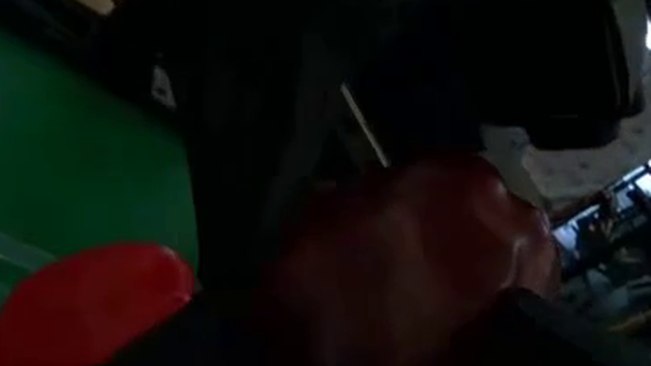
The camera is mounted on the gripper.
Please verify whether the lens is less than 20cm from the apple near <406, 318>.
yes
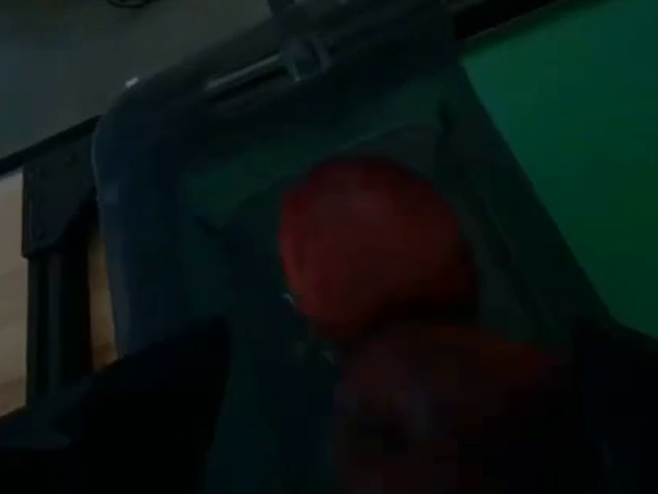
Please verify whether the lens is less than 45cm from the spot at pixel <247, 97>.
yes
